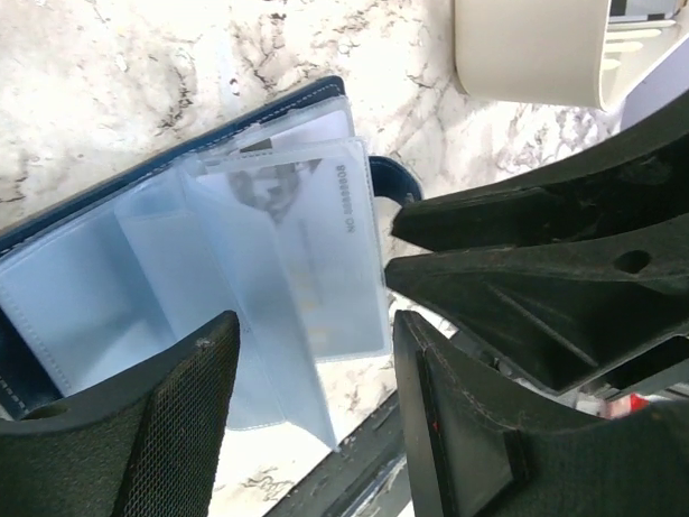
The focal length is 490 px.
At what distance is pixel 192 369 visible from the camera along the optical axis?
98 millimetres

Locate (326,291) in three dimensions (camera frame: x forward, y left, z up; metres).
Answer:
(0.163, 0.006, -0.011)

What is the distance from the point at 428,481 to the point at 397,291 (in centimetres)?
8.9

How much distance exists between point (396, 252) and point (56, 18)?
19.0cm

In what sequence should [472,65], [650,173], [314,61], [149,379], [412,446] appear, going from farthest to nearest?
[472,65], [314,61], [650,173], [412,446], [149,379]

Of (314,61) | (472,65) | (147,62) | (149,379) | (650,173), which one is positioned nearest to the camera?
(149,379)

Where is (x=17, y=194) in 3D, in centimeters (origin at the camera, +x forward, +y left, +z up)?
(12.6, 8.6, 1.7)

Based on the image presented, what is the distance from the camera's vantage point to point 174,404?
0.086 m

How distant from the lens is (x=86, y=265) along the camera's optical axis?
13.2 cm

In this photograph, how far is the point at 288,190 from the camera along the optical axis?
0.144 meters

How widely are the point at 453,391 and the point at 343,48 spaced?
166mm

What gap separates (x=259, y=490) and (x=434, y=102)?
224mm

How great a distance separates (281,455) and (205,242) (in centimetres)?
15.1

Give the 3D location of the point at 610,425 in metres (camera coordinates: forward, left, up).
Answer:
(0.039, -0.022, -0.014)

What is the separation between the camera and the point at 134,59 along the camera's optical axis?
141mm

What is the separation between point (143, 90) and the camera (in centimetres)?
14.5

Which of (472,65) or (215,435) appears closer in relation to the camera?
(215,435)

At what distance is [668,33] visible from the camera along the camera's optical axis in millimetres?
388

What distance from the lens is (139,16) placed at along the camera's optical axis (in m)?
0.139

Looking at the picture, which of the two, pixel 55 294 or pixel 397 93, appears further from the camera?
pixel 397 93

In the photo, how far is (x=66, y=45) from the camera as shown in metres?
0.126

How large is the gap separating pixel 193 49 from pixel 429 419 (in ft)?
0.431

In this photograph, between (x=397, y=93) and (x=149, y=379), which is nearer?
(x=149, y=379)
